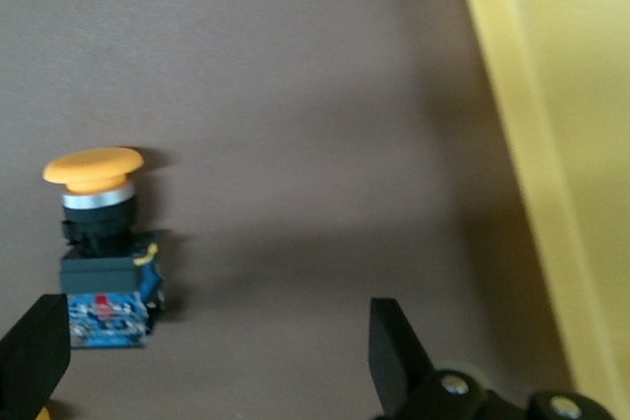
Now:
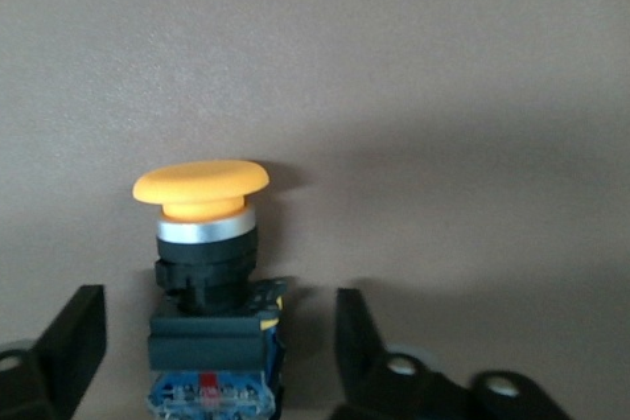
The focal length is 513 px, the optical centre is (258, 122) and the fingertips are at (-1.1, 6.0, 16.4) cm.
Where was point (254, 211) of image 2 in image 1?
[133, 185]
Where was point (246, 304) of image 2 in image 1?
[129, 249]
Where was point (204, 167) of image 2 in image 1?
[95, 155]
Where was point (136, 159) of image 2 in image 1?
[52, 146]
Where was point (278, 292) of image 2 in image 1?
[152, 240]
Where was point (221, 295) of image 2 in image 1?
[109, 243]
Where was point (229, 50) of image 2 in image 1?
[116, 66]
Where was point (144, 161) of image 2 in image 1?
[58, 148]
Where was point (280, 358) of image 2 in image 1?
[159, 285]
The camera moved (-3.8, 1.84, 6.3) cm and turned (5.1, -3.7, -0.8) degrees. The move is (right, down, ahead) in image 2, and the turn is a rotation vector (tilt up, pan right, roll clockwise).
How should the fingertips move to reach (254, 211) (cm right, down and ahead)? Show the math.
Same point in image 1: (133, 185)
Lens distortion: small
With the camera's turn undone = (133, 185) rotated by (-5.1, 3.7, 0.8) degrees = (165, 229)
Disparity in x = 165 - 254 = -89 px
Pixels from centre = 165 - 258 = -93 px
Depth = (focal length × move right - pixels from centre × move ahead) / disparity = (513 × (-3.8) - (-93) × 6.3) / (-89) = (-1949.4 - (-585.9)) / (-89) = -1363.5 / (-89) = 15.3 cm
Right of the camera = (x - centre x) × depth / focal length = (254 - 258) × 15.3 / 513 = -0.1 cm
Down from the camera = (y - centre y) × depth / focal length = (211 - 122) × 15.3 / 513 = 2.7 cm
Offset = (right, down, depth) - fingertips = (-0.1, 2.7, 15.3) - (-1.1, 6.0, 16.4) = (1.0, -3.3, -1.1) cm
Is that point where the fingertips would close? no
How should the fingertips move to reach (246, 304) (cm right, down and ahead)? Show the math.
Same point in image 1: (129, 249)
Lens distortion: small
With the camera's turn undone = (129, 249) rotated by (-5.1, 3.7, 0.8) degrees = (159, 295)
Disparity in x = 159 - 246 = -87 px
Pixels from centre = 159 - 258 = -99 px
Depth = (focal length × move right - pixels from centre × move ahead) / disparity = (513 × (-3.8) - (-99) × 6.3) / (-87) = (-1949.4 - (-623.7)) / (-87) = -1325.7 / (-87) = 15.2 cm
Right of the camera = (x - centre x) × depth / focal length = (246 - 258) × 15.2 / 513 = -0.4 cm
Down from the camera = (y - centre y) × depth / focal length = (304 - 122) × 15.2 / 513 = 5.4 cm
Offset = (right, down, depth) - fingertips = (-0.4, 5.4, 15.2) - (-1.1, 6.0, 16.4) = (0.7, -0.6, -1.2) cm
Is that point where the fingertips would close? yes
